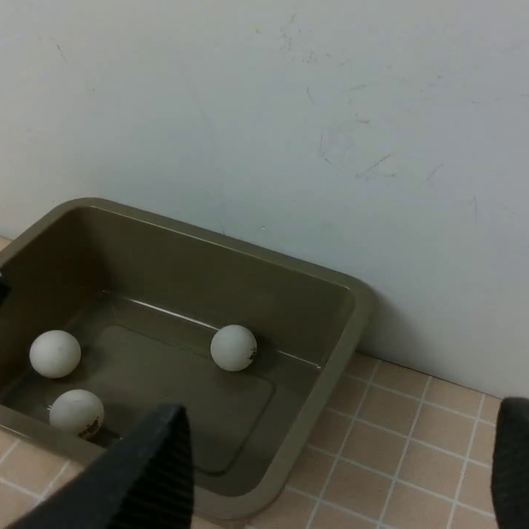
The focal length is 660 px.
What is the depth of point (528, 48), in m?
0.389
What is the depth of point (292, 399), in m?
0.569
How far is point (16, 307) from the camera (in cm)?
56.5
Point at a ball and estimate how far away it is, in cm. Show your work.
Location: (235, 340)
Opposite edges: (210, 347), (256, 347)
Size in pixels = 256 − 210 = 46 px
Physical size ≈ 3.9 cm
Distance = focal length × physical size ÷ size in pixels = 660 × 3.9 ÷ 46 = 56.0 cm
